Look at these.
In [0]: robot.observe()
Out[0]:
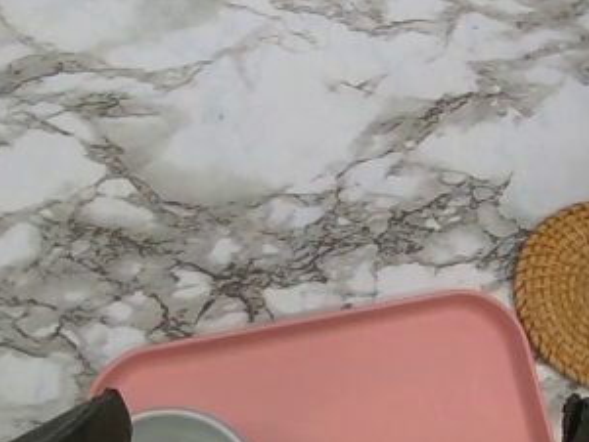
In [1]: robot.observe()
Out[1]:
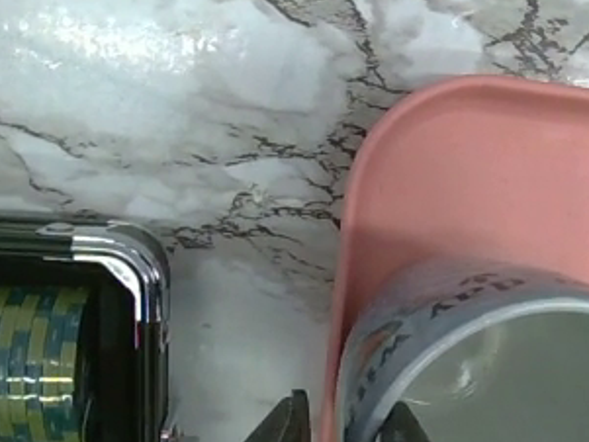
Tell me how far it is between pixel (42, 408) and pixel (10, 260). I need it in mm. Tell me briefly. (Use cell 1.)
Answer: About 32 millimetres apart.
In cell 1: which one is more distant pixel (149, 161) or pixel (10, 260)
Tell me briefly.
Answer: Pixel (149, 161), it's more distant.
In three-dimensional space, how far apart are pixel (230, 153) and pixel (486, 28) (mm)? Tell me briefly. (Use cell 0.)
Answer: My estimate is 173 millimetres.
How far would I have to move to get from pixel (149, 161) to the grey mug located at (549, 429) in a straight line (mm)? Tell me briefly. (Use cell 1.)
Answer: Looks like 121 millimetres.
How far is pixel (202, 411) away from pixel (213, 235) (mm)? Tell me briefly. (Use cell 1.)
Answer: About 51 millimetres apart.
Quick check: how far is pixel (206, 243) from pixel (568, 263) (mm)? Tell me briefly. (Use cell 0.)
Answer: 195 millimetres or so.
